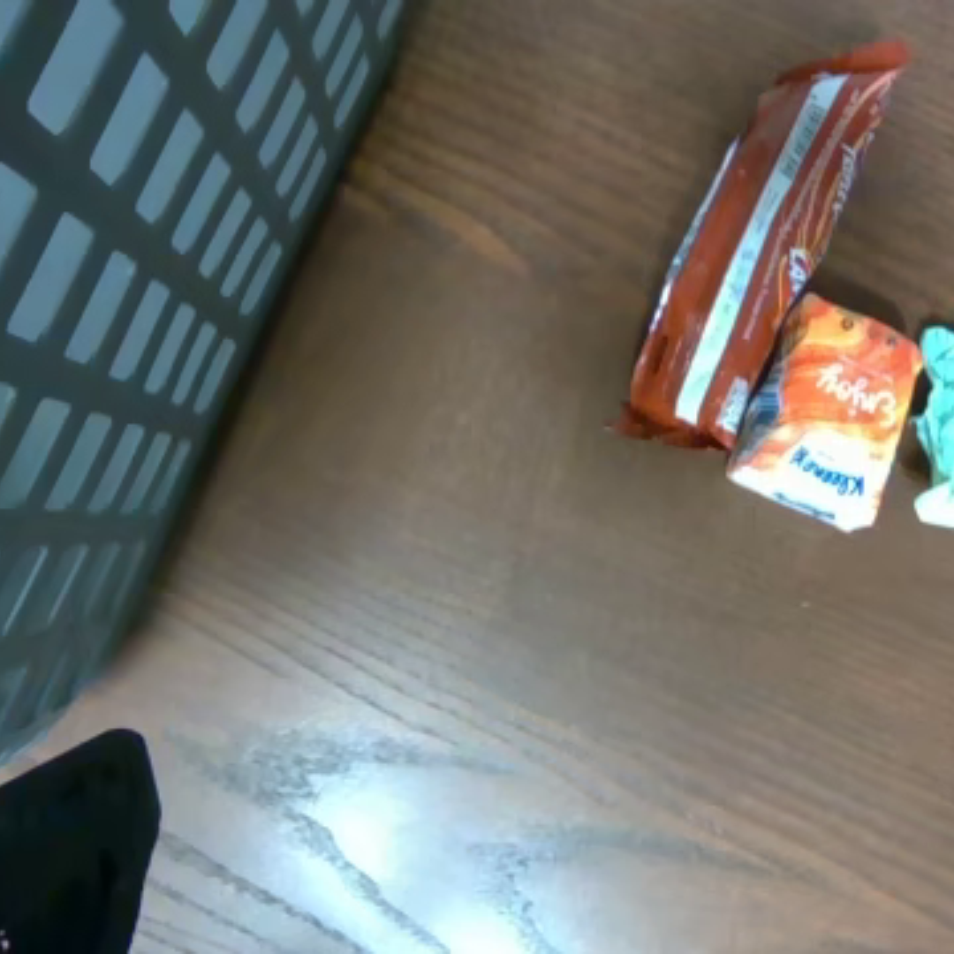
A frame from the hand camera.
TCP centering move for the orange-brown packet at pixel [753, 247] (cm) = 6.9 right, then 1.0 up
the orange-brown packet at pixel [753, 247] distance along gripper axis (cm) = 24.6
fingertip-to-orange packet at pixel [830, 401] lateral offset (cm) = 9.5 right
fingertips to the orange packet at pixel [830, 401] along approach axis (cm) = 21.6
